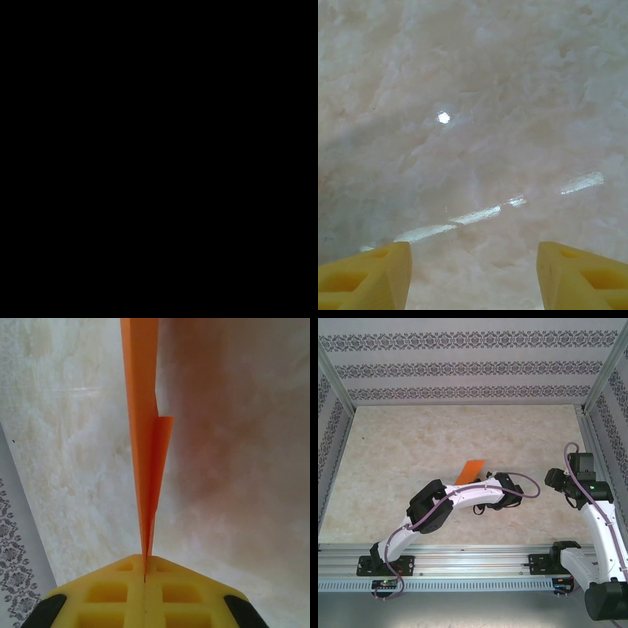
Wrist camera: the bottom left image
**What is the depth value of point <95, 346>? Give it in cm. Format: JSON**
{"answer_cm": 22.2}

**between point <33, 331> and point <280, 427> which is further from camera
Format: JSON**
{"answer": "point <33, 331>"}

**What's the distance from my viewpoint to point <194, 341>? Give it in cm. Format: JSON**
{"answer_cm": 14.4}

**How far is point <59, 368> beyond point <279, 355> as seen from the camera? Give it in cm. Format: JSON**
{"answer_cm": 17.6}

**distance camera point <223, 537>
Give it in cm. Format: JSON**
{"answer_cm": 16.2}

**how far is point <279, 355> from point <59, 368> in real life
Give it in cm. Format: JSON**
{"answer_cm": 25.1}

